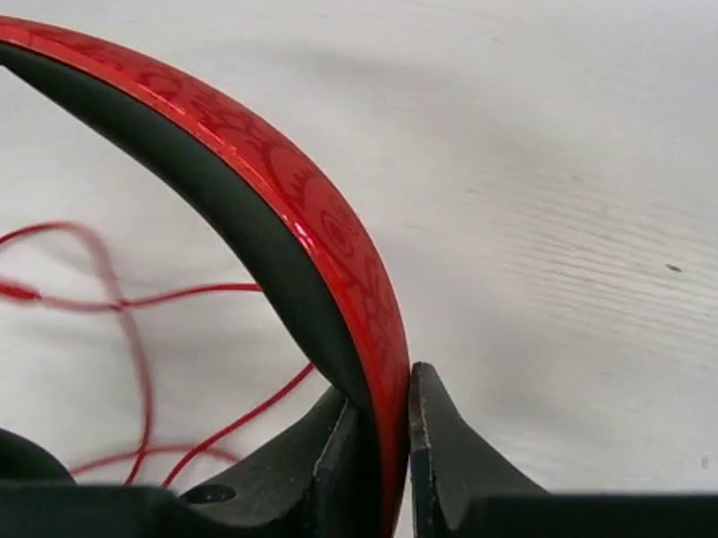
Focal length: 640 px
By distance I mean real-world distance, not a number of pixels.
Input: how far is it the spot at pixel <715, 517> to the spot at pixel <373, 112>
Output: 30.0 cm
Input: how far is it the spot at pixel <2, 140> to the spot at pixel <0, 177>
Output: 2.3 cm
Input: how far is it the spot at pixel <73, 452> to the spot at pixel <490, 414>
Output: 22.4 cm
Input: Work out whether the spot at pixel <98, 260> or the spot at pixel <715, 517> is the more distant one.
Output: The spot at pixel <98, 260>
Input: Would you say the spot at pixel <0, 177> lies more than 20 cm from where the camera is? Return a boolean.
Output: True
Input: How far away does the spot at pixel <73, 452> sit from the point where this was shot?
Output: 34.6 cm
Input: So which is further, the spot at pixel <2, 140> or the spot at pixel <490, 414>?
Output: The spot at pixel <2, 140>
